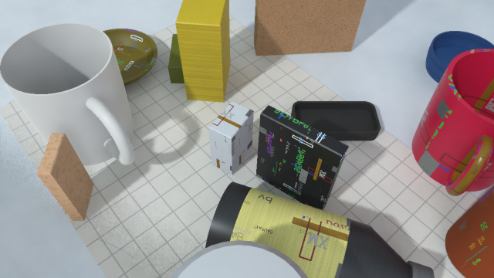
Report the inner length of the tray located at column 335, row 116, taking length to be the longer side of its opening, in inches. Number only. 3.0
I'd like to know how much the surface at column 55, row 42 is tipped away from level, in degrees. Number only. 89
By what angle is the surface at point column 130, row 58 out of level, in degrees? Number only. 0
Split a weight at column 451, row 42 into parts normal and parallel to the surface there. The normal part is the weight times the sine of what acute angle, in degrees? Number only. 9
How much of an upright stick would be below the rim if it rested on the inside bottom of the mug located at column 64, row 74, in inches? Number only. 3.3
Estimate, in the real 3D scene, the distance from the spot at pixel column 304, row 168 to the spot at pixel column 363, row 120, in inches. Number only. 4.8
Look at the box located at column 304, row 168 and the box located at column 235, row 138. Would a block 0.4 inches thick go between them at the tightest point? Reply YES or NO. YES.
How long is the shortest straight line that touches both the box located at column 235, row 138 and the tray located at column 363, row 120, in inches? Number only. 1.7
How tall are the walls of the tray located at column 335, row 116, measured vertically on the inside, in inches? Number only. 0.4
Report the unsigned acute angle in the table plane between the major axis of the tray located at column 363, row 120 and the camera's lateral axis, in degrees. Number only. 1
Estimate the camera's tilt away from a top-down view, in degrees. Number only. 37
